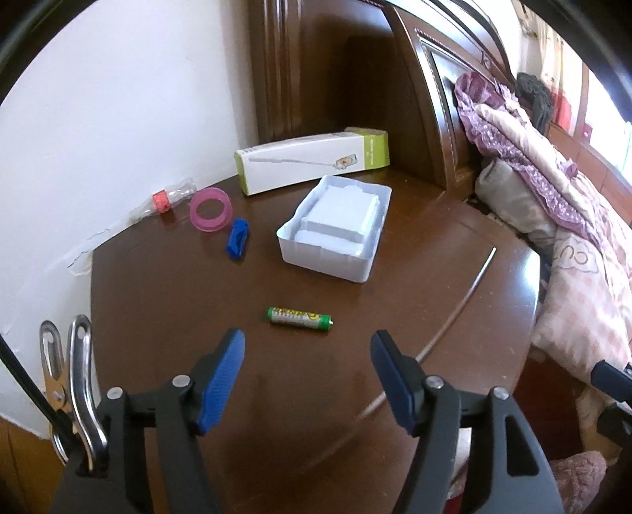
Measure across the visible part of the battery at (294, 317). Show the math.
True span ≈ 4.6 cm
Opposite edges: (265, 314), (332, 323)
Span in the image = √((332 - 265)² + (323 - 314)²) = 68 px
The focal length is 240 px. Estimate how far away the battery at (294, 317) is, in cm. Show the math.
Distance from the camera = focal length · true span / span in the image = 240 · 4.6 / 68 = 16.2 cm
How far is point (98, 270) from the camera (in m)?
0.21
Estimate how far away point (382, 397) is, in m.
0.13
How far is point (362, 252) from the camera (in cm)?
17.5
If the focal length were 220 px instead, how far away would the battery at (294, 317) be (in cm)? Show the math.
Distance from the camera = focal length · true span / span in the image = 220 · 4.6 / 68 = 14.9 cm
